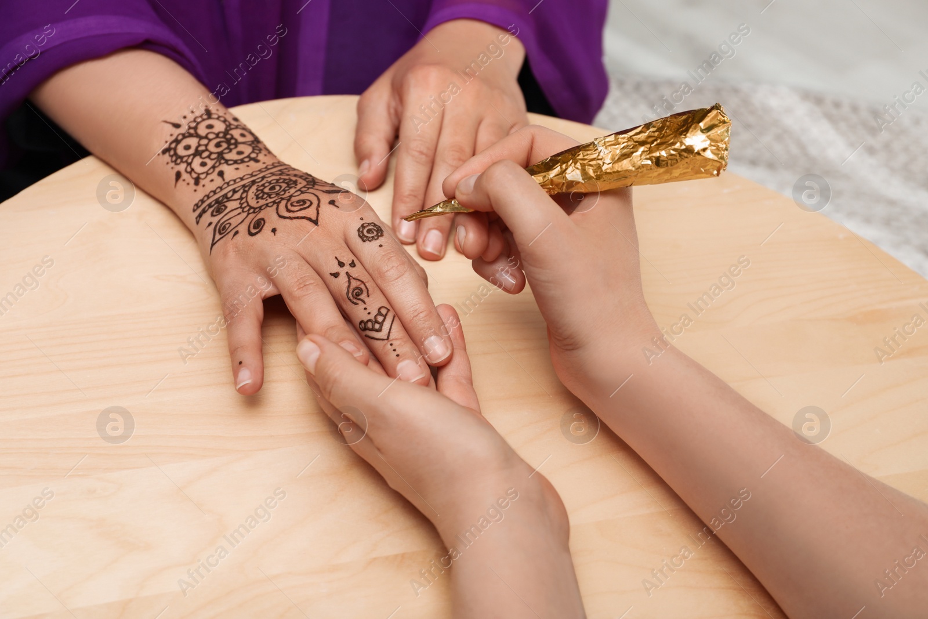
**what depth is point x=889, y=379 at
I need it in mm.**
Close to 420 mm.

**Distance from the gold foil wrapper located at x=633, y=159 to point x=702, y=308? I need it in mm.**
approx 114 mm

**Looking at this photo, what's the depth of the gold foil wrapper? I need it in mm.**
Roughly 372 mm from the viewpoint.

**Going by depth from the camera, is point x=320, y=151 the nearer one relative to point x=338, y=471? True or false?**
false

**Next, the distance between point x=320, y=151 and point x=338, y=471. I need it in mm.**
The distance is about 223 mm.

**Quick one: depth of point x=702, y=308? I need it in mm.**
That's 442 mm.

